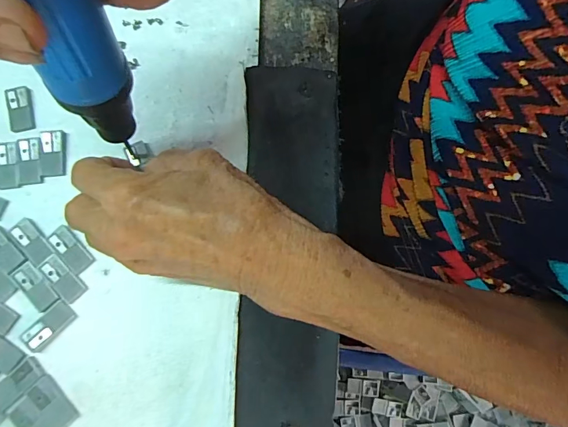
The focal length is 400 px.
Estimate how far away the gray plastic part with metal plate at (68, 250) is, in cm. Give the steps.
Endpoints: (55, 230), (86, 268)
Actual span ≈ 2.8 cm
Span in pixels = √((86 − 55)² + (268 − 230)²) = 49 px
Depth = focal length × actual span / span in pixels = 400 × 2.8 / 49 = 22.9 cm
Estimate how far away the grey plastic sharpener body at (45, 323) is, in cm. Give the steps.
Endpoints: (26, 346), (70, 306)
Actual span ≈ 3.2 cm
Span in pixels = √((70 − 26)² + (346 − 306)²) = 59 px
Depth = focal length × actual span / span in pixels = 400 × 3.2 / 59 = 21.7 cm
